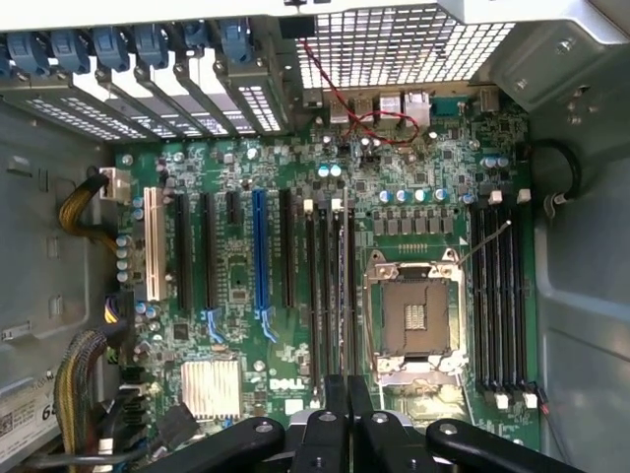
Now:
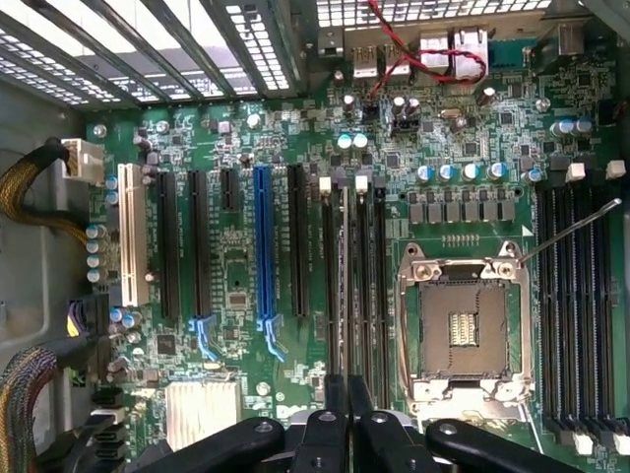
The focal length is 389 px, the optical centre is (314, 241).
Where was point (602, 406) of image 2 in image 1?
[518, 374]
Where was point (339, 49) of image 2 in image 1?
[319, 103]
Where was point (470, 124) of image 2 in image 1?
[420, 159]
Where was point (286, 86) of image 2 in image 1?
[278, 128]
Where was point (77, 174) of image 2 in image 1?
[112, 196]
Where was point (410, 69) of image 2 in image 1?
[374, 117]
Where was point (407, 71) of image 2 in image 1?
[371, 119]
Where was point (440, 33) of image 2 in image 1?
[394, 94]
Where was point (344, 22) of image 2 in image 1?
[322, 85]
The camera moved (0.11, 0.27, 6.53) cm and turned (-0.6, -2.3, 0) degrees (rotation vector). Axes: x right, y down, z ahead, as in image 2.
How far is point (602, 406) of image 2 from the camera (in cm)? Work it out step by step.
In image 1: (518, 374)
Lens distortion: small
Corrected for the turn = (518, 374) rotated by (0.6, 2.3, 0) degrees = (538, 372)
Parallax in x = 538 - 602 = -64 px
Pixels from centre = 538 - 314 = 224 px
Depth = (focal length · move right - pixels from centre · move ahead) / parallax = (389 · 0.11 - 224 · 6.53) / (-64) = (42.79 - 1462.72) / (-64) = -1419.93 / (-64) = 22.2 cm
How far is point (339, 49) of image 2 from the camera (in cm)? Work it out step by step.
In image 1: (319, 103)
Lens distortion: small
Corrected for the turn = (319, 103) rotated by (0.6, 2.3, 0) degrees = (335, 98)
Parallax in y = 98 - 49 = 49 px
Pixels from centre = 98 - 241 = -143 px
Depth = (focal length · move down - pixels from centre · move ahead) / parallax = (389 · 0.27 - (-143) · 6.53) / 49 = (105.03 - (-933.79)) / 49 = 1038.82 / 49 = 21.2 cm
